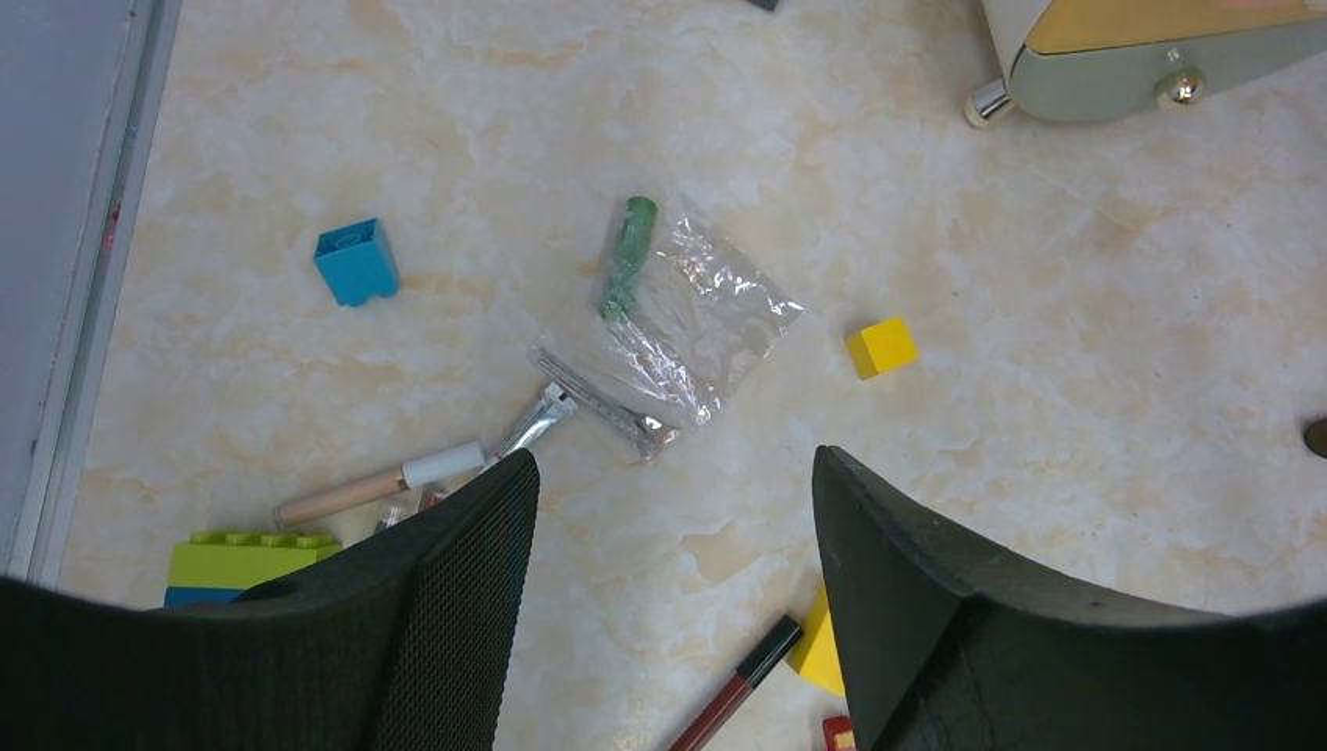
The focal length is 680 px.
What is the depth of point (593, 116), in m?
0.390
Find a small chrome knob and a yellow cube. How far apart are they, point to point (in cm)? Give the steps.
Small chrome knob: at (1182, 86), depth ≈ 35.2 cm
Yellow cube: at (881, 348), depth ≈ 35.7 cm
Difference in the image plane ≈ 20.9 cm
Depth difference = 35.7 − 35.2 = 0.5 cm
Straight-line distance = √(difference in the image plane² + depth difference²) = √(20.9² + 0.5²) = 20.9 cm
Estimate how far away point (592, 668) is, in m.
0.341
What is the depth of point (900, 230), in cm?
39.5
